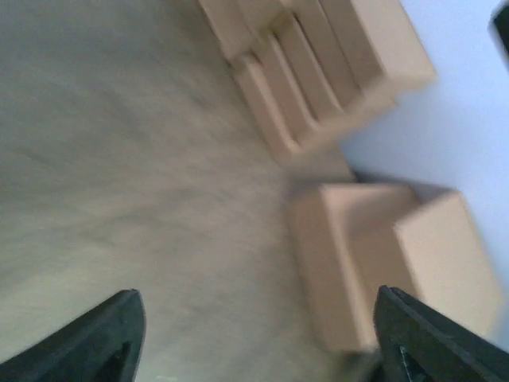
To bring the fingertips to the cardboard at (386, 55), the gripper must move 14 centimetres to the right, 7 centimetres up and 30 centimetres forward.
For the fingers to line up with the box at (367, 236), the hand should shift 12 centimetres to the right.
The depth at the box at (367, 236) is 35 centimetres.
